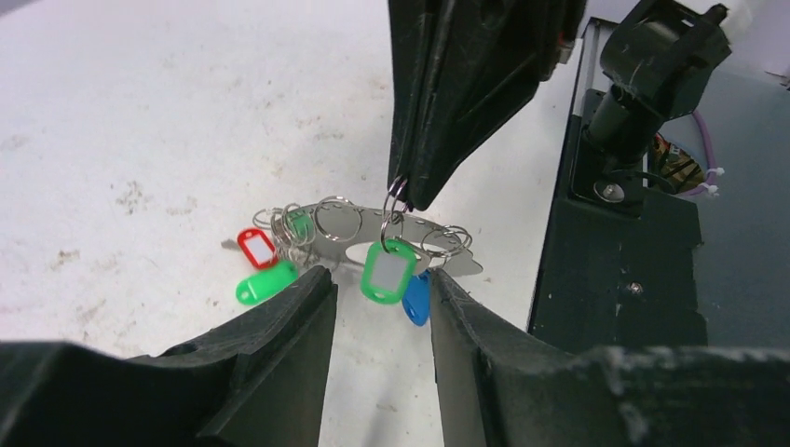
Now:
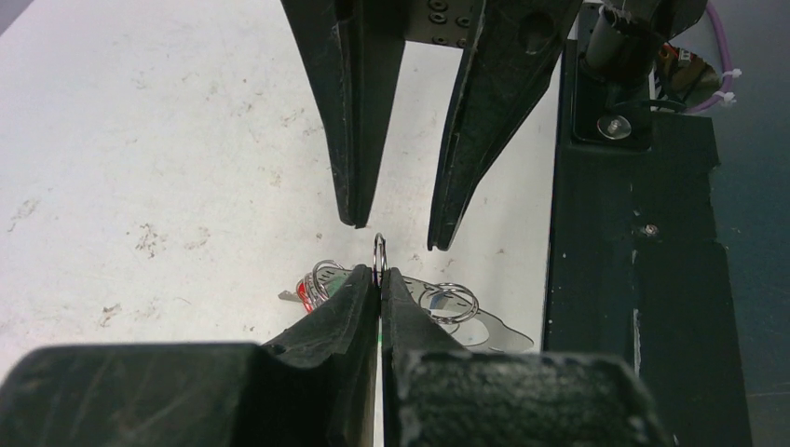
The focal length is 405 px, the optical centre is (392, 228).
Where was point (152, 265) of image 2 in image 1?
[127, 221]
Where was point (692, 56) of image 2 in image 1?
[681, 152]
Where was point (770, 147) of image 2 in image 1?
[748, 239]
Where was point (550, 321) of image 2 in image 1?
hidden
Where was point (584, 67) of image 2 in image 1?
[586, 137]
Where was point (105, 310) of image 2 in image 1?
[61, 254]
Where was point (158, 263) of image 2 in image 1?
[135, 220]
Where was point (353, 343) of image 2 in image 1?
on the gripper
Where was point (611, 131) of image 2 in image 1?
[606, 194]
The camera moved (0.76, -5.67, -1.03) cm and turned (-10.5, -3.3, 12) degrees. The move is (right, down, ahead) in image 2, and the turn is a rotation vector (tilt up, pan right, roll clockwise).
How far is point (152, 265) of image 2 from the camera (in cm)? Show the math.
In image 1: (127, 221)
Lens distortion: small
With the camera's turn undone = (127, 221) rotated by (10.5, 3.3, -12) degrees = (154, 200)
Disparity in y = 200 - 265 = -65 px
Pixels from centre = 200 - 228 = -28 px
Depth = (focal length × move down - pixels from centre × move ahead) / disparity = (405 × (-5.67) - (-28) × (-1.03)) / (-65) = (-2296.35 - 28.84) / (-65) = -2325.19 / (-65) = 35.8 cm
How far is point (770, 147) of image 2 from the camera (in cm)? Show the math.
In image 1: (748, 239)
Lens distortion: small
With the camera's turn undone = (748, 239) rotated by (10.5, 3.3, -12) degrees = (789, 79)
Disparity in y = 79 - 147 = -68 px
Pixels from centre = 79 - 228 = -149 px
Depth = (focal length × move down - pixels from centre × move ahead) / disparity = (405 × (-5.67) - (-149) × (-1.03)) / (-68) = (-2296.35 - 153.47) / (-68) = -2449.82 / (-68) = 36.0 cm
